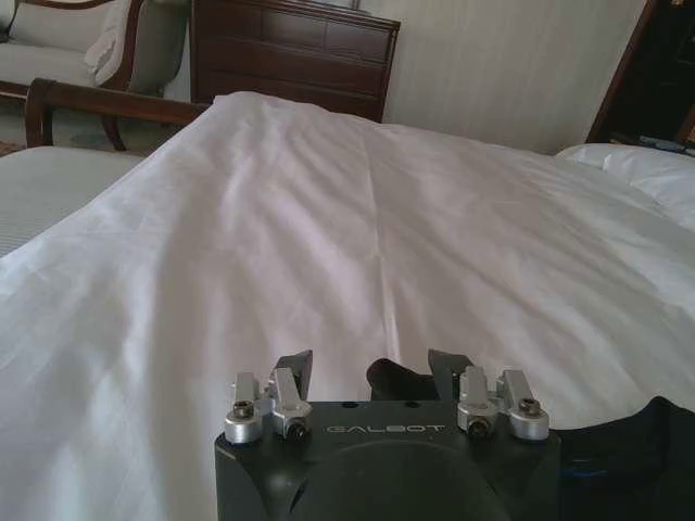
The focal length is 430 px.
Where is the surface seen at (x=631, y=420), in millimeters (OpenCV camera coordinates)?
(216, 118, 326)

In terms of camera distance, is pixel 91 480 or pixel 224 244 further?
pixel 224 244

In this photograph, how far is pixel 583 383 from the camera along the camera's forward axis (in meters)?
0.37

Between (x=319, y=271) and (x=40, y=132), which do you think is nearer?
(x=319, y=271)

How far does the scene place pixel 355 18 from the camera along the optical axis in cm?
235.8

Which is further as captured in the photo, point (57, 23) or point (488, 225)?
point (57, 23)

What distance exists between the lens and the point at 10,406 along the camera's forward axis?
25.8 centimetres

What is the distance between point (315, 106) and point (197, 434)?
1028 mm

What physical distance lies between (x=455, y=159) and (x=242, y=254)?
0.61 meters

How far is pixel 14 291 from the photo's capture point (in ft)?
1.18

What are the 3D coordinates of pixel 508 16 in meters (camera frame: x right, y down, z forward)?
(1.040, -1.638, 2.777)

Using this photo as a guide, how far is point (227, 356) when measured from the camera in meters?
0.33

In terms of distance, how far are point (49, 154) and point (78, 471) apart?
1.11 meters

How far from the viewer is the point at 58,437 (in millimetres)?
248

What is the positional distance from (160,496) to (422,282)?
312mm

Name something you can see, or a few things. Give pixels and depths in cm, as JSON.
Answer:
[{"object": "white duvet", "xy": [358, 238], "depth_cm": 51.3}]

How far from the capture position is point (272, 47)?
2.41 m

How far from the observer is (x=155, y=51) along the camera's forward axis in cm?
240.0
